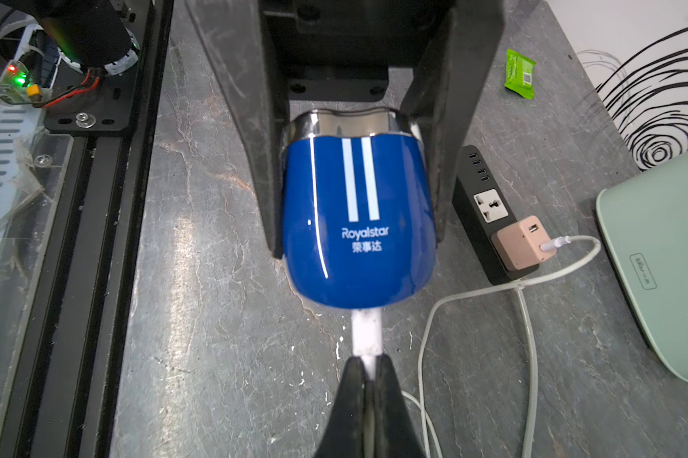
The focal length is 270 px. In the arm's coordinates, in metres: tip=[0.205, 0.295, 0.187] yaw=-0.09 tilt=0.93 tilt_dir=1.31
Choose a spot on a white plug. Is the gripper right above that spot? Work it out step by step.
White plug: at (367, 330)
Spot straight below the gripper: (327, 358)
Offset right in the image ≈ -0.003 m
Offset up in the image ≈ 0.012 m
Image right, in the arm's axes = (cos(yaw), sin(yaw)) = (cos(-0.09), sin(-0.09)) = (0.996, -0.090)
Image up, in the arm's axes = (-sin(yaw), cos(yaw)) = (0.090, 0.996)
Move = offset right * image right + offset up * image up = -0.003 * (0.996, -0.090) + 0.012 * (0.090, 0.996) = (-0.002, 0.012) m
Target = tip + move = (0.205, 0.295) + (-0.002, 0.012) = (0.203, 0.307) m
Distance to move = sqrt((-0.002)^2 + 0.012^2) = 0.012 m
Lined up (within 0.02 m)? 0.012 < 0.02, so yes
